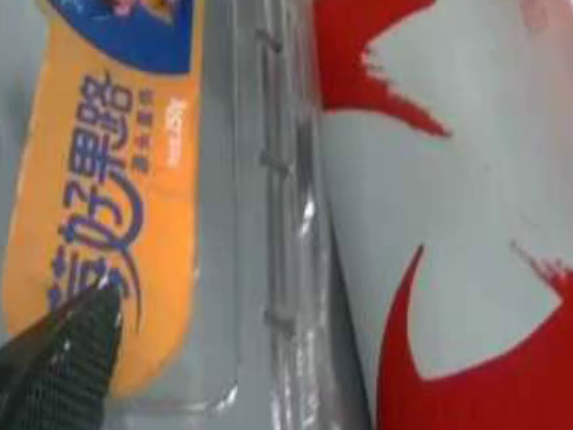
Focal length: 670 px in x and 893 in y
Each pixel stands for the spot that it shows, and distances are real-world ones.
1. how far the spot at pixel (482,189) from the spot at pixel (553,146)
3.9cm.
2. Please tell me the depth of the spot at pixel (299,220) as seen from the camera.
36.0cm.
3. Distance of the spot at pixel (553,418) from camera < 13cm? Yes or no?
No.
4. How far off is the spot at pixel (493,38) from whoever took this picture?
35.3cm.
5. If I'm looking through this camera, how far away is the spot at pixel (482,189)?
33.8cm.
